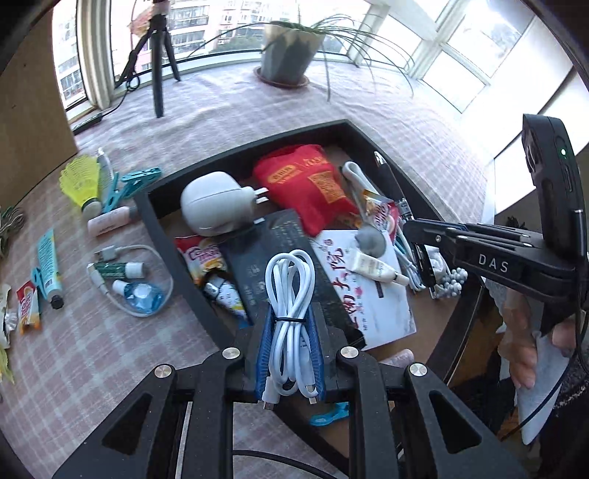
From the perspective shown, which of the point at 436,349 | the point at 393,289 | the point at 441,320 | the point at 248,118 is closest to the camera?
the point at 393,289

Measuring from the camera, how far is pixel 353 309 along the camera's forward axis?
19.0 cm

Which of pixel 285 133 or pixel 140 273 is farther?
pixel 285 133

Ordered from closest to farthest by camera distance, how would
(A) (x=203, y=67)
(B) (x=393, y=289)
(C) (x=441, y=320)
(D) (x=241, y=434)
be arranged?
(D) (x=241, y=434), (B) (x=393, y=289), (C) (x=441, y=320), (A) (x=203, y=67)

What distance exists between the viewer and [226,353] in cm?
7.4

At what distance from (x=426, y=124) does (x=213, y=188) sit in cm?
74.2

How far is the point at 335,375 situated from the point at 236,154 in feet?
0.736

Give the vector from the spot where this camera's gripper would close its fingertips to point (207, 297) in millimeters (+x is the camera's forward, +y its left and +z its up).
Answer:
(60, 75, -8)

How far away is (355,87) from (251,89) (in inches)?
13.44

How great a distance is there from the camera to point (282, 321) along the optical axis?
4.11 inches

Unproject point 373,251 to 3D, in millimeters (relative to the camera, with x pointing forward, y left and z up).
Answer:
(222, -85, -2)

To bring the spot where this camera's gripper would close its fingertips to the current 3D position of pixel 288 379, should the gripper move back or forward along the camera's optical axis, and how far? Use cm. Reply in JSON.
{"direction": "back", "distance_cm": 3.8}

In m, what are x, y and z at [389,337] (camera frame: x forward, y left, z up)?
(0.187, -0.093, -0.082)

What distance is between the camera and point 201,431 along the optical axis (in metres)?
0.040

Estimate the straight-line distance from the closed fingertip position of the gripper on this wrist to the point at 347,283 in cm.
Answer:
8.6

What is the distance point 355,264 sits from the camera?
0.208 metres

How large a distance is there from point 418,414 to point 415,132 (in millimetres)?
663

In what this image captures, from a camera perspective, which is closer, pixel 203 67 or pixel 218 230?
pixel 218 230

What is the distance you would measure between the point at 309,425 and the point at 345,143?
1.258ft

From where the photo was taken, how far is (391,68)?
0.846m

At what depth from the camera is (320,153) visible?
266 mm

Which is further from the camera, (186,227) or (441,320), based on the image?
(441,320)

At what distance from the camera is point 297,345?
0.097 metres

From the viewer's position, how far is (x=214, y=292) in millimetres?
191

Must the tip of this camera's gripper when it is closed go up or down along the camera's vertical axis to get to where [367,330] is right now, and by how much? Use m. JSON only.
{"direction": "down", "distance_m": 0.037}

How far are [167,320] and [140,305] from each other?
0.030 metres

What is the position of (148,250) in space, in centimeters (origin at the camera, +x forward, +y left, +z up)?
(20.0, 14.7, -0.1)
